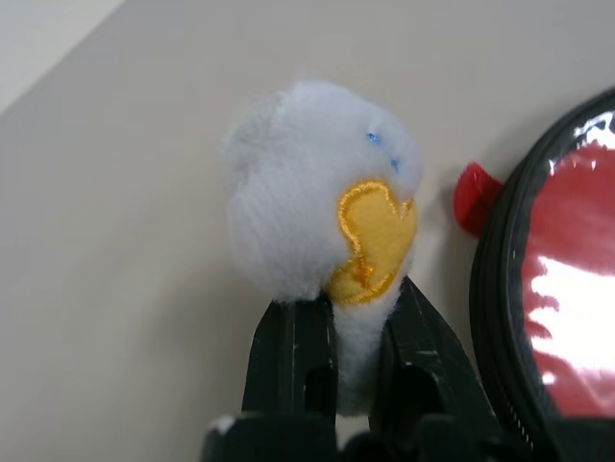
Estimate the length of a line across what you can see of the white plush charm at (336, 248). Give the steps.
Real size ~ 3.3 cm
Edges: (232, 240), (408, 254)
Size in the image = sqrt((408 - 232)**2 + (254 - 240)**2) = 177 px
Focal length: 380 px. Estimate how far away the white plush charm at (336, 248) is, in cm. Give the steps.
Distance = focal length * real size / size in the image = 380 * 3.3 / 177 = 7.1 cm
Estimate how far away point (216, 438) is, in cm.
5.1
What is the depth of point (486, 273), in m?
0.123
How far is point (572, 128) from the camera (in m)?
0.140
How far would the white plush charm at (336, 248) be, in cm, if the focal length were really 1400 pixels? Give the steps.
Distance = focal length * real size / size in the image = 1400 * 3.3 / 177 = 26.1 cm
